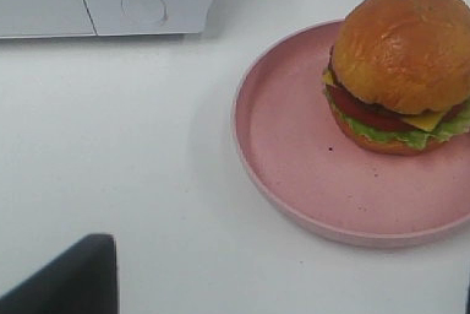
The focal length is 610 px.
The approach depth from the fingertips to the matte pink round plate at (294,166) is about 29.8cm.
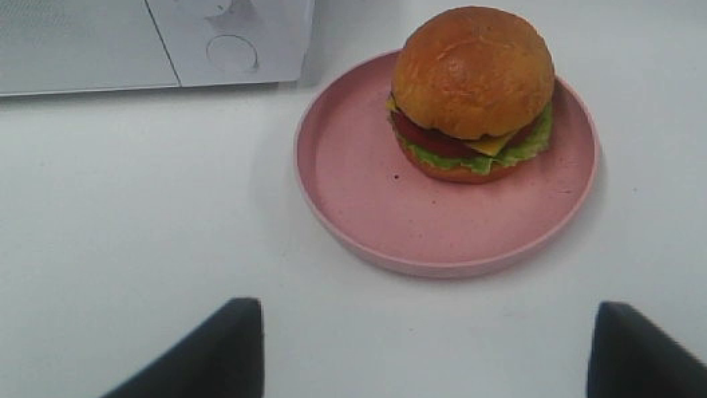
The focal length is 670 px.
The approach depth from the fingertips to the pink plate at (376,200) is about 31.1cm.
